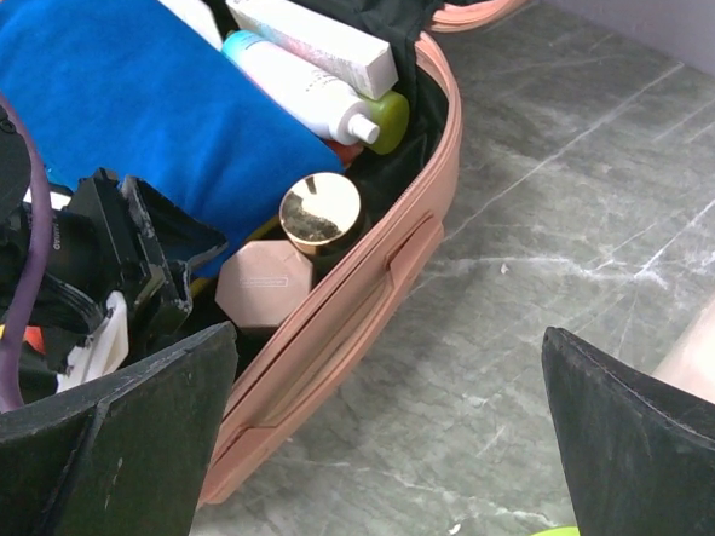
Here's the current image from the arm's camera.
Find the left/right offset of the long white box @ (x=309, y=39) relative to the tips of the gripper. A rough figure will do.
Left 68 mm.
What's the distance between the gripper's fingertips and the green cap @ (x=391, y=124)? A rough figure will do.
288 mm.
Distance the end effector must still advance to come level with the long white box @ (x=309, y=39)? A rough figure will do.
302 mm.
